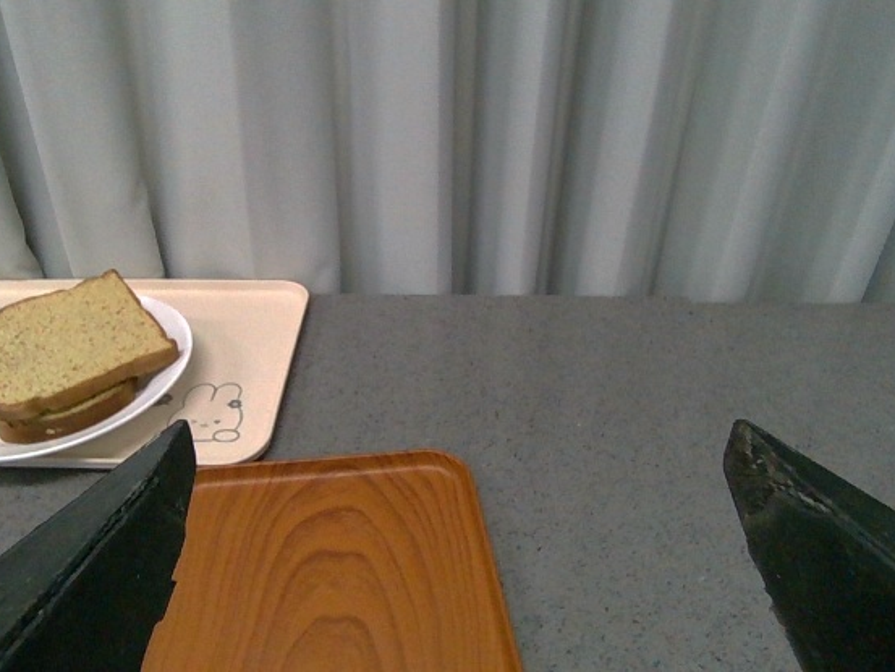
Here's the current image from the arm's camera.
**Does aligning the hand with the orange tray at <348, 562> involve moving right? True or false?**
False

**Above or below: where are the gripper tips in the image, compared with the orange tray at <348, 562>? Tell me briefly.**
In the image, the gripper tips are above the orange tray at <348, 562>.

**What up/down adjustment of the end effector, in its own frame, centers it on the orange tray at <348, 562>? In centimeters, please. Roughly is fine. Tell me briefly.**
You need 28 centimeters down.

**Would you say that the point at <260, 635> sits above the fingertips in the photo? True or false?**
False.

